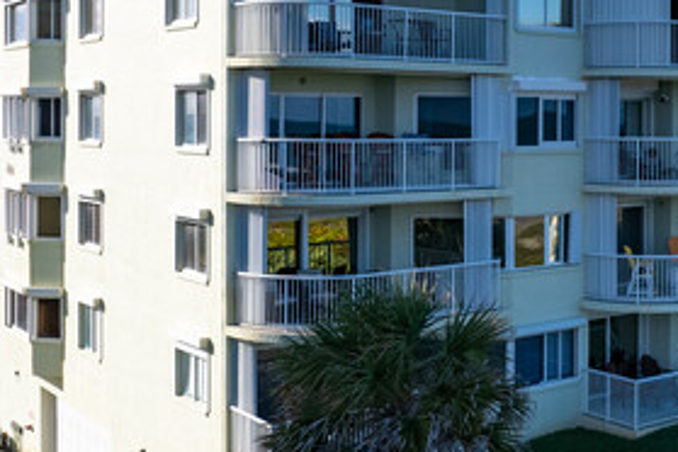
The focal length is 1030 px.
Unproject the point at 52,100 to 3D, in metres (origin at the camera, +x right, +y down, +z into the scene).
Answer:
(-7.26, -3.23, 27.54)

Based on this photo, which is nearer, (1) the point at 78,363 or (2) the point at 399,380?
(2) the point at 399,380

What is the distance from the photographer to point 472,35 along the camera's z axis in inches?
822

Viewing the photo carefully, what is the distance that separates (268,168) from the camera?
745 inches

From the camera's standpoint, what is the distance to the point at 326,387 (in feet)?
47.5

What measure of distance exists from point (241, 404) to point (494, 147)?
7.04m

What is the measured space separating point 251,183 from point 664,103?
1087 centimetres

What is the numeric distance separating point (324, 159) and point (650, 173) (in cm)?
814

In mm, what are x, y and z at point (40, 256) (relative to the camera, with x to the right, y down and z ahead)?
(-7532, 744, 27634)

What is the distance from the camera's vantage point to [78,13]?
1021 inches

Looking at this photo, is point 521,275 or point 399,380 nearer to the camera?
point 399,380

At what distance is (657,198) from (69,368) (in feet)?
50.2

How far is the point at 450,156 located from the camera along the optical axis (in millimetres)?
20283

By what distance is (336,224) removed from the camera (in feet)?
69.1

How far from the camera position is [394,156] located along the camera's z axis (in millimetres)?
19550

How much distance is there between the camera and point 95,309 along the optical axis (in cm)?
2552

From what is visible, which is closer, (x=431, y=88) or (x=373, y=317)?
(x=373, y=317)

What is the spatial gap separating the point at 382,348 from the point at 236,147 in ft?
21.2

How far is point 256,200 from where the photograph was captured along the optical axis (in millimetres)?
18916

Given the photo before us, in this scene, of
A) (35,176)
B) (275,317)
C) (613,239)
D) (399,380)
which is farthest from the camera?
(35,176)

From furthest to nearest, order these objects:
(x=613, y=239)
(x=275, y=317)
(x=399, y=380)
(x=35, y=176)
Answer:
1. (x=35, y=176)
2. (x=613, y=239)
3. (x=275, y=317)
4. (x=399, y=380)

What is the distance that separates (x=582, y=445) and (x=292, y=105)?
934 cm

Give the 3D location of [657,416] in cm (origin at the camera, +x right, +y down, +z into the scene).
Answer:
(699, 420, 2223)
